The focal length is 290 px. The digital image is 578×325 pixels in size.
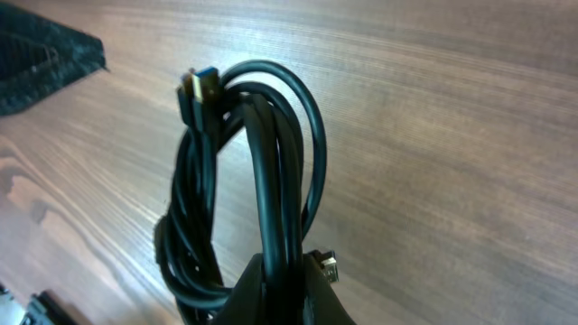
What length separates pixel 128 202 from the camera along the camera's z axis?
0.416m

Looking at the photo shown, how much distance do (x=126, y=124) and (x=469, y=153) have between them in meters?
0.437

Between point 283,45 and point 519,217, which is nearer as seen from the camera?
point 519,217

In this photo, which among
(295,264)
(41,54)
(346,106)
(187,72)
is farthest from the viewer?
(187,72)

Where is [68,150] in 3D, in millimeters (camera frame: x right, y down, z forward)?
(-363, -19, 483)

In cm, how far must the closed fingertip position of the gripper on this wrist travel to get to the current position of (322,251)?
21.4

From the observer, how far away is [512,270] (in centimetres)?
23.5

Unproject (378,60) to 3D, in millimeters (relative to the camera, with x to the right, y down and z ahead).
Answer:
(93, -102, 293)

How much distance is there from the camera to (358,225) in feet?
0.939

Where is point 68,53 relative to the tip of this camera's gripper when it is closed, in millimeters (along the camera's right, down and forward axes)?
(-112, -91, 55)

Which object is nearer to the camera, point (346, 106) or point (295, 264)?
point (295, 264)

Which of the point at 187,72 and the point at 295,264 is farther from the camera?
the point at 187,72

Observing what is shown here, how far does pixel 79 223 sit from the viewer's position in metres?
0.455

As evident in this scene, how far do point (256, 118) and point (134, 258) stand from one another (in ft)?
1.304

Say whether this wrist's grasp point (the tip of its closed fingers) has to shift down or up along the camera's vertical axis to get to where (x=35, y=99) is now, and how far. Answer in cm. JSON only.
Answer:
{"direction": "up", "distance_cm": 6.8}

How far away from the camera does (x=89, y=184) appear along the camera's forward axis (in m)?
0.453

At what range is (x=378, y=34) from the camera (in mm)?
295

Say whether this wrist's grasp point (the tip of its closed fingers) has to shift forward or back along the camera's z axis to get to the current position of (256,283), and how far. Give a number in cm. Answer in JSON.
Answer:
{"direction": "back", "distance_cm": 2.3}

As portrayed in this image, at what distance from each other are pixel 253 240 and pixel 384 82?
0.219 m

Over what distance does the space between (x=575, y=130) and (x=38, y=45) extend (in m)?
0.363

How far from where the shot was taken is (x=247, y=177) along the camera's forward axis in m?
0.341

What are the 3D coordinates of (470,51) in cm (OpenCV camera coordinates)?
(16.6, -9.9, 26.1)

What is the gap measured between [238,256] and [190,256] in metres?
0.237

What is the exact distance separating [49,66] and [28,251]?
20.58 inches

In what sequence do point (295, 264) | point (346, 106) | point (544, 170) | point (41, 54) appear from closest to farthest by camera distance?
point (295, 264), point (41, 54), point (544, 170), point (346, 106)

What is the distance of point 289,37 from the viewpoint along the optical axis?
33.6 centimetres

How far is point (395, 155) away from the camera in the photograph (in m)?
0.279
